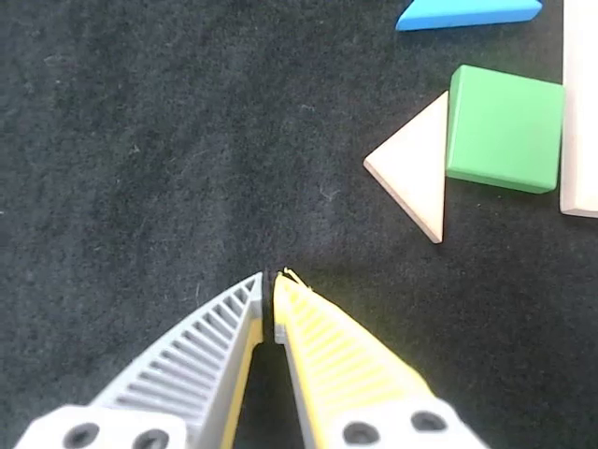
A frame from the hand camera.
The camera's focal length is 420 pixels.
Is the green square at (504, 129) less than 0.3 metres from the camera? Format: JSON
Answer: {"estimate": true}
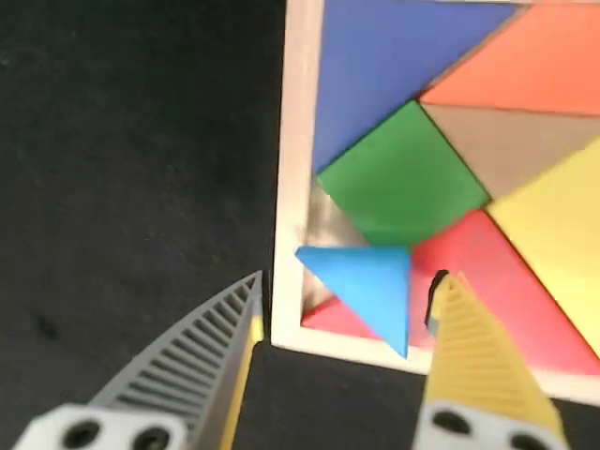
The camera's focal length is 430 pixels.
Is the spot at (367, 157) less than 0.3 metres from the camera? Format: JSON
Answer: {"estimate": true}
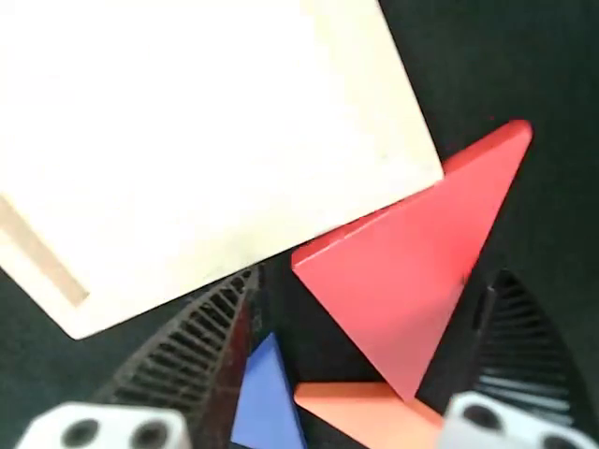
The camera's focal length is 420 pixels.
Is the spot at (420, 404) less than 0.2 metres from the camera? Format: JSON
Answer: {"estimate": true}
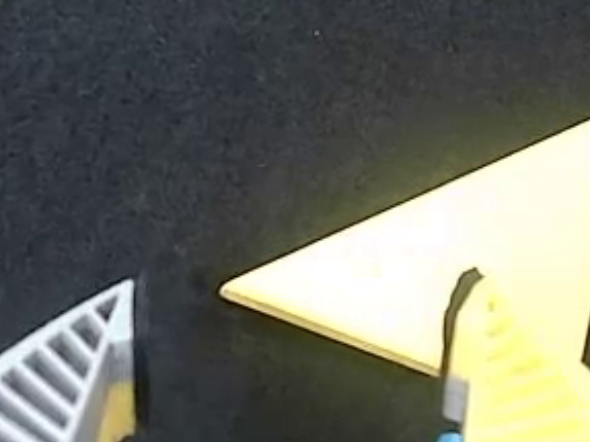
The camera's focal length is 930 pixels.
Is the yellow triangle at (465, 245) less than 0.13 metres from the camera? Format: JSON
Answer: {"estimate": false}
